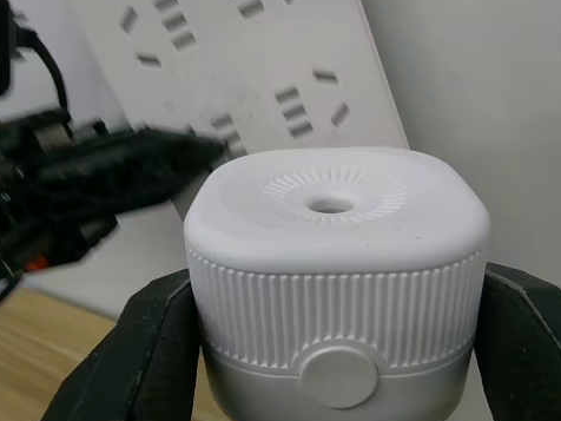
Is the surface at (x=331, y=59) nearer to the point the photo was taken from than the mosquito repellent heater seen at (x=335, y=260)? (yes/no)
No.
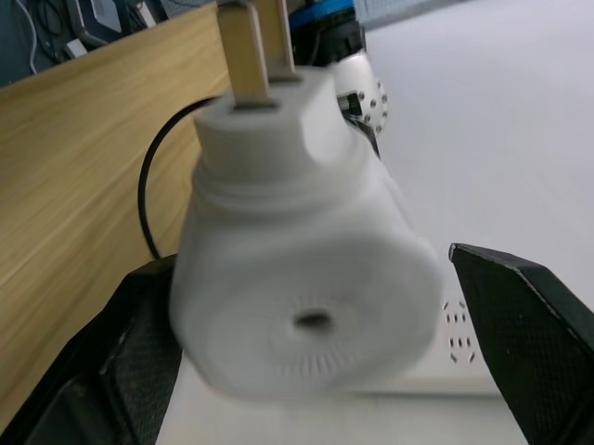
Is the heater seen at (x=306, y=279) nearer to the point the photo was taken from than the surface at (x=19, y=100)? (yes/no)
Yes.
